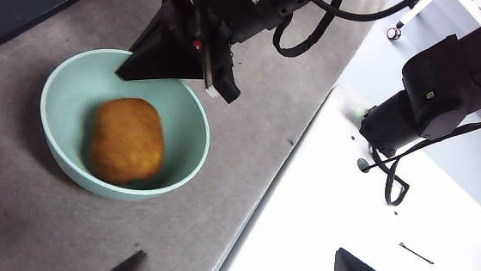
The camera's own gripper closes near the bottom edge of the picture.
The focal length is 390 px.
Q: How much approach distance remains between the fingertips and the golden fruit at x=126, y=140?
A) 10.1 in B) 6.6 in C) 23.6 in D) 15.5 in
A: B) 6.6 in
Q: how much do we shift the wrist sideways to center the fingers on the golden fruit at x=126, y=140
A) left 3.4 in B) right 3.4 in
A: A) left 3.4 in
